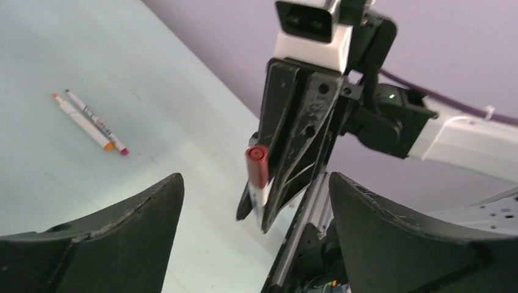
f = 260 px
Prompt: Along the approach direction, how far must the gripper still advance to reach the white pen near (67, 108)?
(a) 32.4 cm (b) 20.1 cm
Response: (b) 20.1 cm

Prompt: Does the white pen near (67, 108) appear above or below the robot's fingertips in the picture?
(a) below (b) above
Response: (b) above

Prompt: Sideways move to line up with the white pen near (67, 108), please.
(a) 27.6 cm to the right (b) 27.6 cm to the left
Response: (b) 27.6 cm to the left

